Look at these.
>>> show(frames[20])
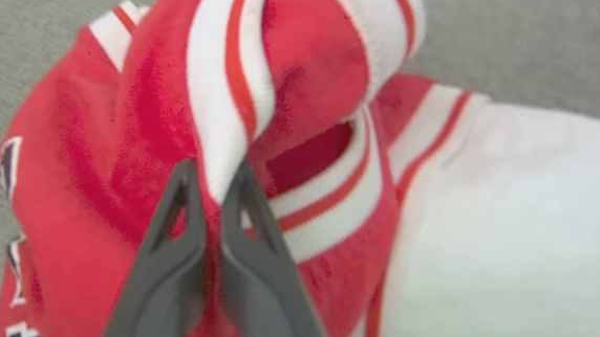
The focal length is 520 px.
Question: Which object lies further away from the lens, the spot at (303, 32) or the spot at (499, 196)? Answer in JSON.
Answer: {"estimate": "spot at (499, 196)"}

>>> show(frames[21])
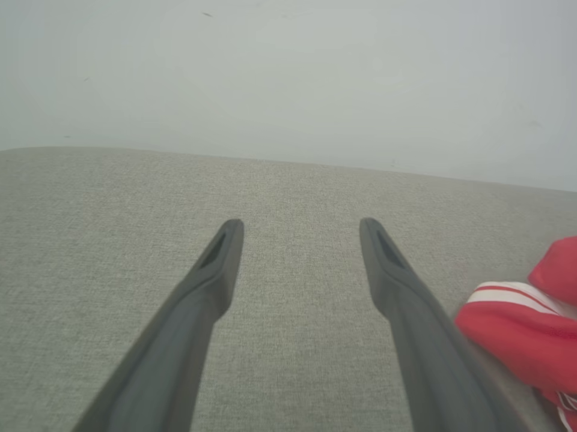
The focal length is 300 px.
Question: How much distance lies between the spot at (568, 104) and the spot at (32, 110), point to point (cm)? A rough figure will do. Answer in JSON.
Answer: {"estimate_cm": 100}

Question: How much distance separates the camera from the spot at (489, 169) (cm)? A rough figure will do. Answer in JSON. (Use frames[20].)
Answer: {"estimate_cm": 16}

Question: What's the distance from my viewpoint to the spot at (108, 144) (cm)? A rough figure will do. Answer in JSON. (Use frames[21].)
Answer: {"estimate_cm": 56}

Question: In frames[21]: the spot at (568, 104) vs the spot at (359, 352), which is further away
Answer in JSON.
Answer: {"estimate": "spot at (568, 104)"}

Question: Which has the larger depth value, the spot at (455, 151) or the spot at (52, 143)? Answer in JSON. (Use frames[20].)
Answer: {"estimate": "spot at (455, 151)"}

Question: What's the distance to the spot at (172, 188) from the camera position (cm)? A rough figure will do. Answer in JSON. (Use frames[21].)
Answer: {"estimate_cm": 33}

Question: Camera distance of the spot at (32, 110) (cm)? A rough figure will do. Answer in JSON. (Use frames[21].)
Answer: {"estimate_cm": 52}

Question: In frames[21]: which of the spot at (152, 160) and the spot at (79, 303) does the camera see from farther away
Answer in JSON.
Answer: {"estimate": "spot at (152, 160)"}

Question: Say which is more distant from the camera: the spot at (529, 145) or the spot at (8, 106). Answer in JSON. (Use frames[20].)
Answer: {"estimate": "spot at (8, 106)"}

